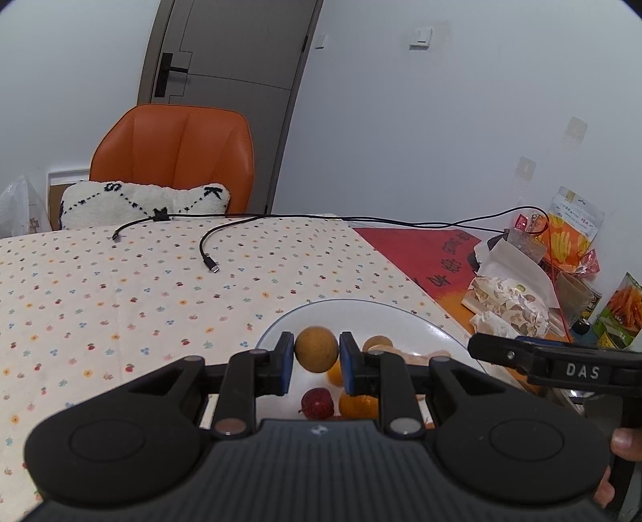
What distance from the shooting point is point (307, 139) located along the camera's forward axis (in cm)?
145.5

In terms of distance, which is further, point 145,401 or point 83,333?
point 83,333

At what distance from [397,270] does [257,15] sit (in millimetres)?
1544

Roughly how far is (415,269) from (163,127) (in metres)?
0.726

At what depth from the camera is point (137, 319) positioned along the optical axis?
0.760 feet

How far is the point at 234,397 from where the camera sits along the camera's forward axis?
0.073 m

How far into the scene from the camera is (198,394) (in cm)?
8.3

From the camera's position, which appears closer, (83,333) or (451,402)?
(451,402)

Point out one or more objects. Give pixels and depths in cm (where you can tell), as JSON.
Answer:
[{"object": "round yellow-brown fruit", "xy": [316, 350], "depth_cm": 14.3}, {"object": "pale pomelo segment", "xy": [425, 359]}, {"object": "red fruit", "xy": [317, 403], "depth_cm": 18.3}, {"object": "dotted tablecloth", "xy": [120, 281], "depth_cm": 26.6}, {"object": "orange chair", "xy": [172, 160], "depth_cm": 71.3}, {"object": "white plate", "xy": [341, 302], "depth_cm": 27.0}]

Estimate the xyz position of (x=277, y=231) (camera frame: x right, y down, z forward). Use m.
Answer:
(-0.065, -0.058, 0.460)

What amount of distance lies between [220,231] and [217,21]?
137.5cm

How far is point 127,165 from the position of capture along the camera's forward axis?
0.646 meters

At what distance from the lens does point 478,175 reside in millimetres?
757

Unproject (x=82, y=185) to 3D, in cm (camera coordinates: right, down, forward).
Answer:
(-60.4, -21.3, 56.3)

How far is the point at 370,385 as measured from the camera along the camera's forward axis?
0.101 meters

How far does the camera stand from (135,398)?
6.3 cm

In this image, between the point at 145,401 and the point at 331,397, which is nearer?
the point at 145,401

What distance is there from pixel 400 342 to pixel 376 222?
390 millimetres
